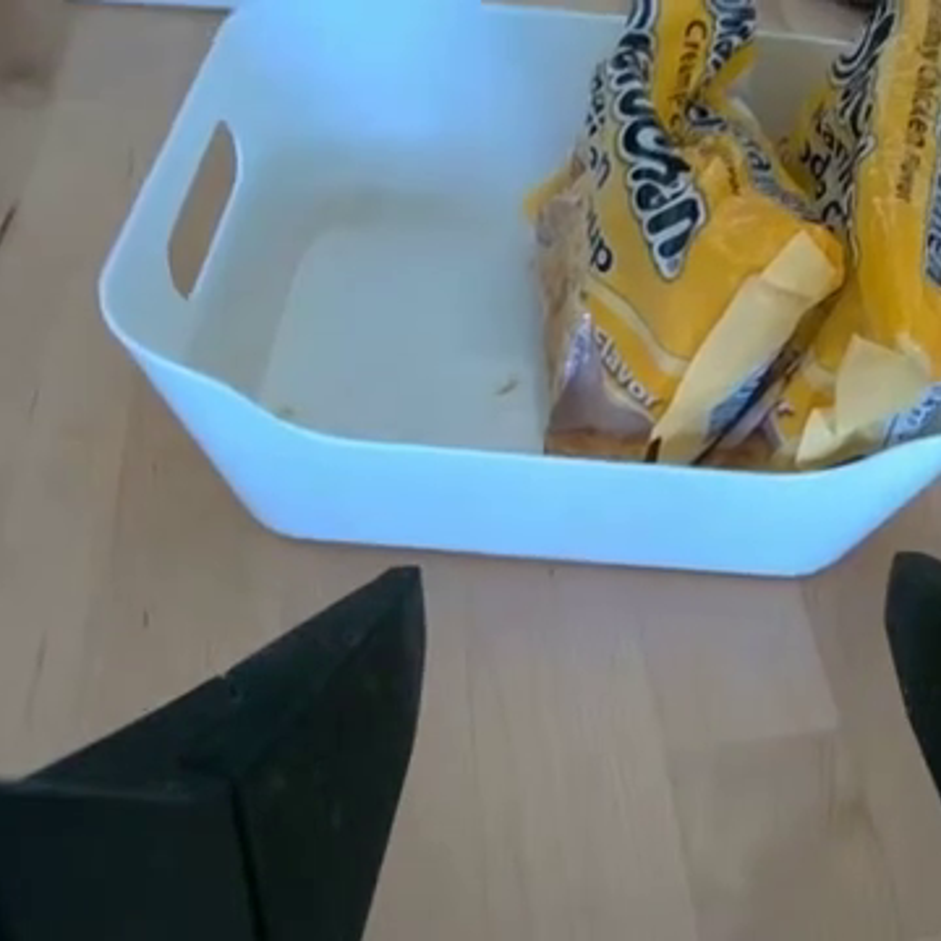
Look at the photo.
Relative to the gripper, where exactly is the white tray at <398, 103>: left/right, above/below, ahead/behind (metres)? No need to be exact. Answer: left 0.06 m; up 0.07 m; forward 0.19 m
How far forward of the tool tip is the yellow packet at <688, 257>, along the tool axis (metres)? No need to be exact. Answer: approx. 0.07 m
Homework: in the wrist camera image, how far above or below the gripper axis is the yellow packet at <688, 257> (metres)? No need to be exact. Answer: up 0.04 m
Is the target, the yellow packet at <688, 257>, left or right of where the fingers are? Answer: right
